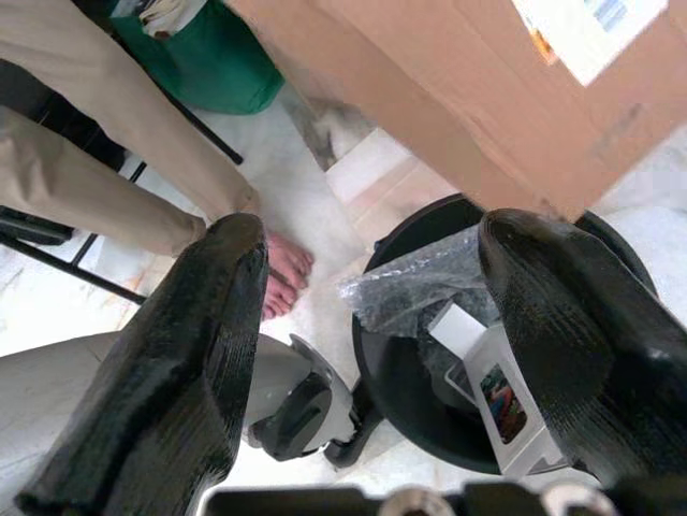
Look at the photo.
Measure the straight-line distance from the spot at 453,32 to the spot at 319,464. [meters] 0.712 m
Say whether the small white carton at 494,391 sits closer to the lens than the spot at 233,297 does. No
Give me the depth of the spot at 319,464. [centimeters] 73.1 cm
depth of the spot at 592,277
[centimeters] 6.4 cm
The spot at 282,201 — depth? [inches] 40.1 in
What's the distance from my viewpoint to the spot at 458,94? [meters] 0.195 m
